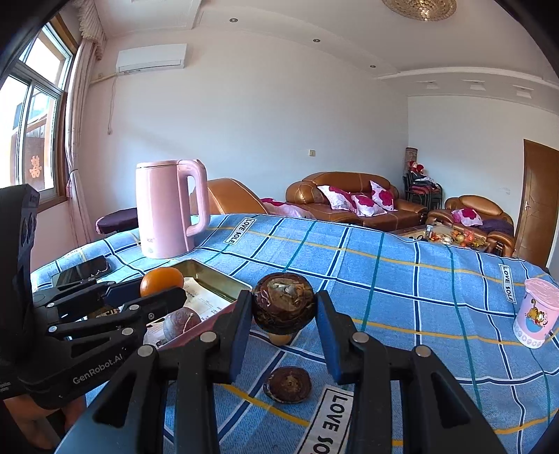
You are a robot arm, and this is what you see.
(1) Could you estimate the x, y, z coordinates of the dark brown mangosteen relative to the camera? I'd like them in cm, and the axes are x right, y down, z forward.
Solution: (0.1, 3.4, 10.8)
